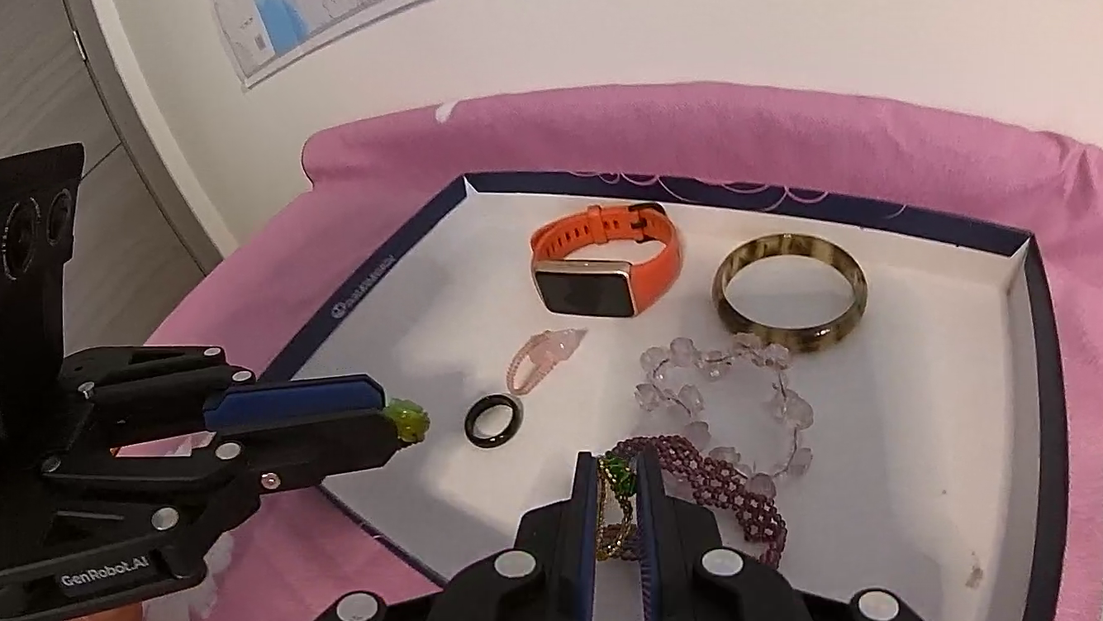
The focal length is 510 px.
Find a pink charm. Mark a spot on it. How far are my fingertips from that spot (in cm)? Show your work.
Where the fingertips would meet: at (616, 482), depth ≈ 12.9 cm
Pink charm: at (549, 353), depth ≈ 19.8 cm
Ahead = object depth − fingertip depth = 19.8 − 12.9 = 6.9 cm
Right of the fingertips ≈ -2.6 cm
Down from the fingertips ≈ -3.2 cm
Distance = √(ahead² + right² + down²) = √(6.9² + (-2.6)² + (-3.2)²) = 8.0 cm
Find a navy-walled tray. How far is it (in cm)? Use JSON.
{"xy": [1038, 349], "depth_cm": 12.6}
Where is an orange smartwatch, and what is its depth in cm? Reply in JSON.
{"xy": [602, 266], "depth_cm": 19.5}
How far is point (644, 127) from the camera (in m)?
0.288
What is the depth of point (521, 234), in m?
0.269
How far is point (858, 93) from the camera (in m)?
0.226
